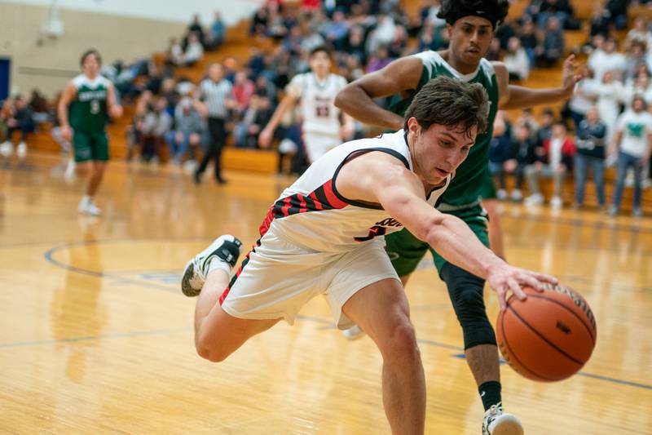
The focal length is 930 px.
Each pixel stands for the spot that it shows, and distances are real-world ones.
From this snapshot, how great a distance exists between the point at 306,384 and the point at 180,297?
2411 mm

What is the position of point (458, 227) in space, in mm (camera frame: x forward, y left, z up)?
(2854, -406, -30)

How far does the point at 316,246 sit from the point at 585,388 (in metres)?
2.09

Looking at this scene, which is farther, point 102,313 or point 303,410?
point 102,313

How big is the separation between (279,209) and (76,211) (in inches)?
346

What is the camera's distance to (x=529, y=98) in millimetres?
5180

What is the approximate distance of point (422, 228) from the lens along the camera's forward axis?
9.46 ft

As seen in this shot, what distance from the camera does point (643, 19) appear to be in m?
18.1

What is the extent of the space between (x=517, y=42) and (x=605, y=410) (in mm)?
15793

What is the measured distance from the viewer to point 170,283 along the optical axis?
7.41 meters

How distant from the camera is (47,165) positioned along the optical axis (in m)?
21.4

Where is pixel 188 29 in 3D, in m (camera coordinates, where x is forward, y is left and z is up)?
(29.48, 4.35, 5.94)

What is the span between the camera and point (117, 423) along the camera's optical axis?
392 cm

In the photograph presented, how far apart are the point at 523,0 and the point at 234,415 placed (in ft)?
68.9

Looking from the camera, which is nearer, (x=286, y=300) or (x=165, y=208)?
(x=286, y=300)

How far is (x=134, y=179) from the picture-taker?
60.4ft

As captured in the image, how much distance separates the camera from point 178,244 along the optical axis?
9531 mm

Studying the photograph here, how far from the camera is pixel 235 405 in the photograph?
431cm

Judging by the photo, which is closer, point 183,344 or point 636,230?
point 183,344

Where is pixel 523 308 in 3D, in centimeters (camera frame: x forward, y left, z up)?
(270, -57, -27)

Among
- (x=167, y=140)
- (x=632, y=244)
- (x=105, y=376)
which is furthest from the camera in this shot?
(x=167, y=140)

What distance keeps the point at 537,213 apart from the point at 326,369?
11.2 m

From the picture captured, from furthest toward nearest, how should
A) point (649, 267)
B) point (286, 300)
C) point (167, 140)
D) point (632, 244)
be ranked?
point (167, 140)
point (632, 244)
point (649, 267)
point (286, 300)
